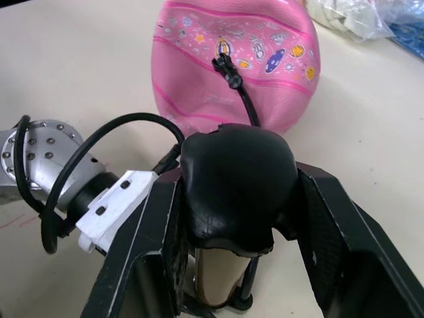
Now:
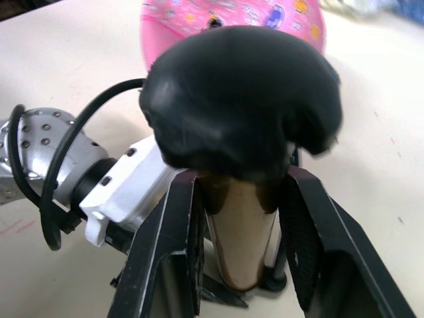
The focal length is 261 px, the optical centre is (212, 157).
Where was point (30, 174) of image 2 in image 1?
[32, 184]
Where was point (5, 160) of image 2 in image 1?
[11, 170]
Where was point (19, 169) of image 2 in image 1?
[23, 180]
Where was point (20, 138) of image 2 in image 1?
[25, 150]
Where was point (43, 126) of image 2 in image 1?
[47, 139]
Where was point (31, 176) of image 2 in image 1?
[33, 186]
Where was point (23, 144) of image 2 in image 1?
[28, 156]
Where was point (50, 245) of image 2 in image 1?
[47, 250]
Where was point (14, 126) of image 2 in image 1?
[20, 138]
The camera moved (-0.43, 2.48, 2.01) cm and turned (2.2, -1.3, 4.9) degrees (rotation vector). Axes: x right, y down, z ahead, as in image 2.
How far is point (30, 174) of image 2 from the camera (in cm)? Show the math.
Same point in image 1: (32, 184)
Lens distortion: small
Without the rotation = (32, 184) rotated by (-2.2, 1.3, -4.9) degrees = (43, 209)
Parallax in y = 209 − 174 = 35 px
Pixels from centre = 209 − 157 = 52 px
Depth = (focal length × move down − pixels from centre × move ahead) / parallax = (261 × 2.48 − 52 × 2.01) / 35 = (647.28 − 104.52) / 35 = 542.76 / 35 = 15.5 cm
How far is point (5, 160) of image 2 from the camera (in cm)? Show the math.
Same point in image 1: (11, 170)
Lens distortion: small
Without the rotation = (11, 170) rotated by (-2.2, 1.3, -4.9) degrees = (22, 196)
Parallax in y = 196 − 160 = 36 px
Pixels from centre = 196 − 157 = 39 px
Depth = (focal length × move down − pixels from centre × move ahead) / parallax = (261 × 2.48 − 39 × 2.01) / 36 = (647.28 − 78.39) / 36 = 568.89 / 36 = 15.8 cm
